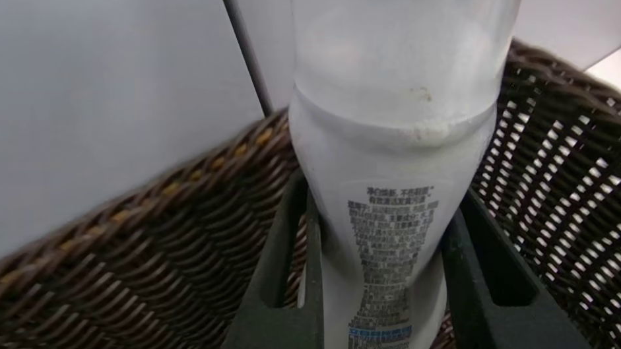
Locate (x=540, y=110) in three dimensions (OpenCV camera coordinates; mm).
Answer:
(101, -28, 180)

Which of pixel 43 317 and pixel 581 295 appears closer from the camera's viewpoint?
pixel 43 317

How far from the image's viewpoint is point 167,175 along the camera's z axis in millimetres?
167

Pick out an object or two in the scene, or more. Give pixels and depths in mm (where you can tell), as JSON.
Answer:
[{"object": "tube", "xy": [385, 227]}, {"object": "basket weave", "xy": [617, 215], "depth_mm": 166}]

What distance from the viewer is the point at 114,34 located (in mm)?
137

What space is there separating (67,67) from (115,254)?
7.0 cm

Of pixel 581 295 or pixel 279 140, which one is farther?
pixel 581 295

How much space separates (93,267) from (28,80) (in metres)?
0.07

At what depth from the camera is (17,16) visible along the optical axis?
0.12 m

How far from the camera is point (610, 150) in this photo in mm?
159

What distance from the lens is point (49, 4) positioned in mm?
124

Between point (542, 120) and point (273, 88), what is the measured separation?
0.12 m

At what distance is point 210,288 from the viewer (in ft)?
0.67

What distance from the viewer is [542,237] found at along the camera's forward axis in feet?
0.68

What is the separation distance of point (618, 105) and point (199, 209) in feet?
0.55

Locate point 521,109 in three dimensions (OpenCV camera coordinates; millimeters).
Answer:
(97, -30, 189)

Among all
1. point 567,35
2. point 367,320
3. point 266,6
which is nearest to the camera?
point 367,320

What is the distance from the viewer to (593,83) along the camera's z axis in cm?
16.2
